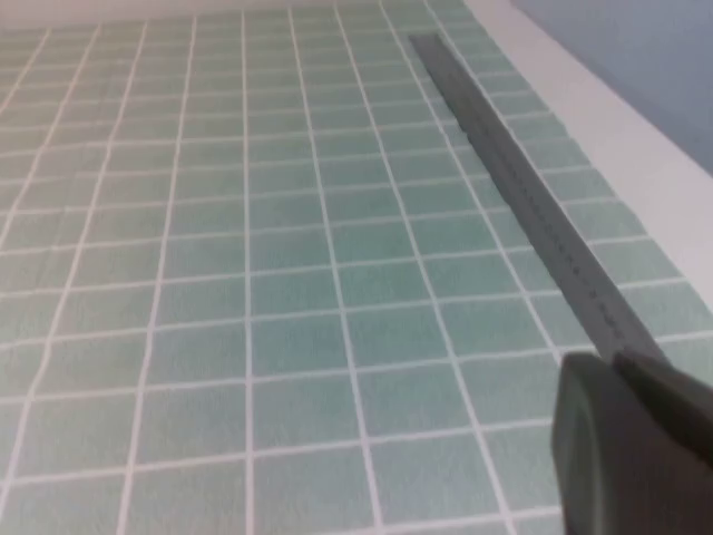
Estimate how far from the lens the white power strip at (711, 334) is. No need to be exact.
I can't answer that: there isn't a white power strip in the photo.
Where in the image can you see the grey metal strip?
(511, 183)
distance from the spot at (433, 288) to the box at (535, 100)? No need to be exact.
I can't find the box in this picture.
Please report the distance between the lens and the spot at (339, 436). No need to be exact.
roughly 29 cm
